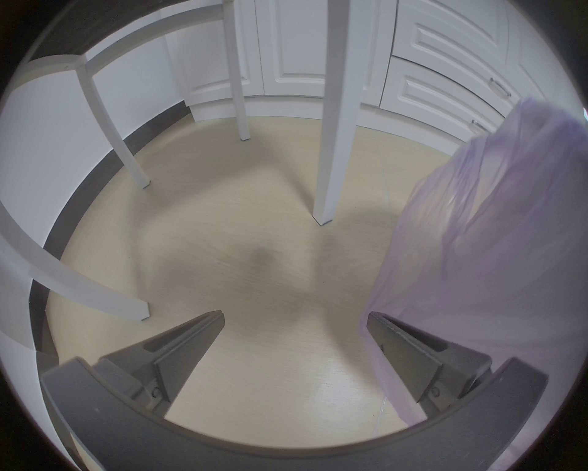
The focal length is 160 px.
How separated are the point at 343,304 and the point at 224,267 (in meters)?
0.175

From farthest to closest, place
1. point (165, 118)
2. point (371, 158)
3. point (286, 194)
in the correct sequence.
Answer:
point (165, 118) > point (371, 158) > point (286, 194)

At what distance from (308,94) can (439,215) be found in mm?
535

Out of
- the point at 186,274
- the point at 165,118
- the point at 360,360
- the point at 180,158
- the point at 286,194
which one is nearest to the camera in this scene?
the point at 360,360

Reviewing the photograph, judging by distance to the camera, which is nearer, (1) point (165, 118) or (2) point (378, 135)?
(2) point (378, 135)

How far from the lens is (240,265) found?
0.222 meters

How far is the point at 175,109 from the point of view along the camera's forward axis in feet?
1.976

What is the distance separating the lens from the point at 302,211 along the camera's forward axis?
27.1 cm

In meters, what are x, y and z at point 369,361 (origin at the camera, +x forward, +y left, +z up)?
(0.151, -0.094, -0.154)

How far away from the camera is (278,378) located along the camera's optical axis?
0.146 metres

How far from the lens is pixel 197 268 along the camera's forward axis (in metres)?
0.219

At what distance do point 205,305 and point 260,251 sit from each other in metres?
0.111

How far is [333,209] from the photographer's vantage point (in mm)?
231

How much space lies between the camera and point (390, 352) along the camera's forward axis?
0.064m

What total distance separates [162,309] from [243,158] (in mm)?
369

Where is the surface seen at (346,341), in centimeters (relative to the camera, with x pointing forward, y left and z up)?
(16.7, -6.5, -12.9)

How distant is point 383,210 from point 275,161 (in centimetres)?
26.4

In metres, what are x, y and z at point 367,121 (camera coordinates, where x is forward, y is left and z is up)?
(0.459, -0.265, 0.410)

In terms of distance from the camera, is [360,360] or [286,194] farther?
[286,194]

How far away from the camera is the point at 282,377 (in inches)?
5.75

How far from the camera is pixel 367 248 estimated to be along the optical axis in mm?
232

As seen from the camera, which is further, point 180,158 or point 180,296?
point 180,158
